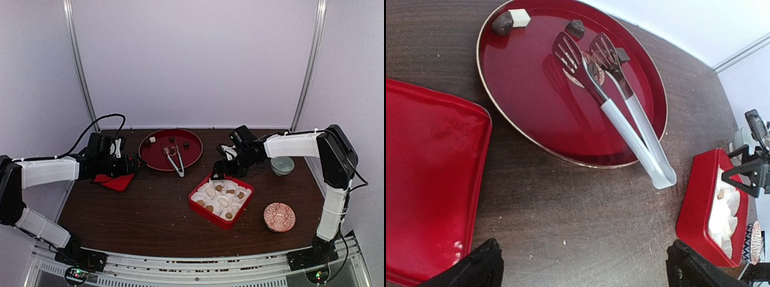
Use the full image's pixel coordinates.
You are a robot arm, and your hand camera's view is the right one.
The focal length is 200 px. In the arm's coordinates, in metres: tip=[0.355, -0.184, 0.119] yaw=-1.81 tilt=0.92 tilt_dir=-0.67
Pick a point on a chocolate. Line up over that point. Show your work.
Chocolate: at (503, 22)
Spot straight below the gripper: (532, 238)
Offset right in the picture ≈ -0.078 m
Offset up in the picture ≈ 0.236 m
Picture right, in the arm's axes = (cos(yaw), sin(yaw)) = (cos(-1.81), sin(-1.81)) = (-0.237, -0.972)
Picture up, in the arm's axes = (-sin(yaw), cos(yaw)) = (0.972, -0.237)
Move = offset right × picture right + offset up × picture up = -0.078 × (-0.237, -0.972) + 0.236 × (0.972, -0.237) = (0.248, 0.020) m
Goal = tip + move = (0.355, -0.184) + (0.248, 0.020) = (0.603, -0.164) m
Distance to move = √(0.248² + 0.020²) = 0.249 m
Lined up to begin with (within 0.02 m)? 0.249 ≥ 0.02, so no
